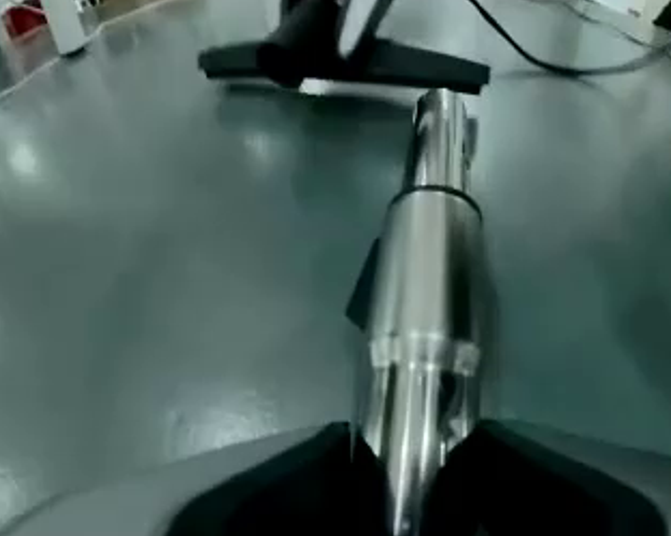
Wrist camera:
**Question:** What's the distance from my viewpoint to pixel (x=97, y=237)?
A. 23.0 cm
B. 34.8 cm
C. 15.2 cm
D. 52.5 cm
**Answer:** A. 23.0 cm

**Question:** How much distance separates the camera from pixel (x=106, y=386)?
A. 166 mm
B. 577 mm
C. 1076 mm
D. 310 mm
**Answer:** A. 166 mm

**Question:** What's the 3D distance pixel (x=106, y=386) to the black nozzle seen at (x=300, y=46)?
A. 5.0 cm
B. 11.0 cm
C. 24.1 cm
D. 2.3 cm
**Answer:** C. 24.1 cm

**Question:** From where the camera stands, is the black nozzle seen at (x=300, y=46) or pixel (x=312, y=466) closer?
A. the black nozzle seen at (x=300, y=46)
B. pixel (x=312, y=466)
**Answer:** B. pixel (x=312, y=466)

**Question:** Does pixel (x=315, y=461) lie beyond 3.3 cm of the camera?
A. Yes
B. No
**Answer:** A. Yes

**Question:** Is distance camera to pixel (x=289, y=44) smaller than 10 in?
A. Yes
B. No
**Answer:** A. Yes

